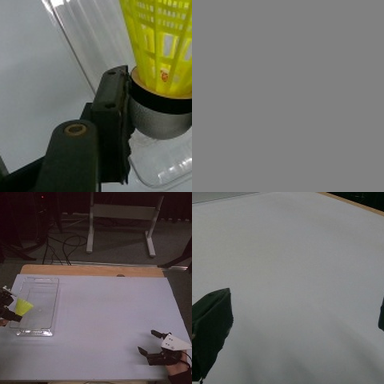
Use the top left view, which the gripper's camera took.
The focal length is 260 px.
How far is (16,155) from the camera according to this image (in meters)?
0.201

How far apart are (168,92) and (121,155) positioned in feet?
0.081

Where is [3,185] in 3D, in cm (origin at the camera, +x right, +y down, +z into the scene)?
(-2.0, 2.0, 6.3)

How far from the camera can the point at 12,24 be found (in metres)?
0.193

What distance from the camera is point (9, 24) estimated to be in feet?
0.633

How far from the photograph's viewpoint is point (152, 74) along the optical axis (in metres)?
0.081

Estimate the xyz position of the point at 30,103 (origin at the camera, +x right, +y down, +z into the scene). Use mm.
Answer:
(-45, 5, 197)

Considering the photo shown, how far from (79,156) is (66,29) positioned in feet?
0.461

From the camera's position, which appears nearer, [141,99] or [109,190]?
[141,99]

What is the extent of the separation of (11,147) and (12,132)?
0.45 inches

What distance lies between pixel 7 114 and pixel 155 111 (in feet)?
0.456

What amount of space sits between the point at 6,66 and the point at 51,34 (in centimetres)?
3.9

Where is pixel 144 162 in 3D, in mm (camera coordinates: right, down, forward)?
(36, 49, 192)

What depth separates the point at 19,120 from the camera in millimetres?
198

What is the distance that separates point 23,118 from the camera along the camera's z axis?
0.650 feet

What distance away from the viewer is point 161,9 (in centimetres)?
6.5

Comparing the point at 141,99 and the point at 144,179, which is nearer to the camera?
the point at 141,99

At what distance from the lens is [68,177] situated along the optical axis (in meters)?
0.058

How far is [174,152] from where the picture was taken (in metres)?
0.189

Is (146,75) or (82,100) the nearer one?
(146,75)

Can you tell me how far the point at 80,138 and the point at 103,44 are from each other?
5.00 inches
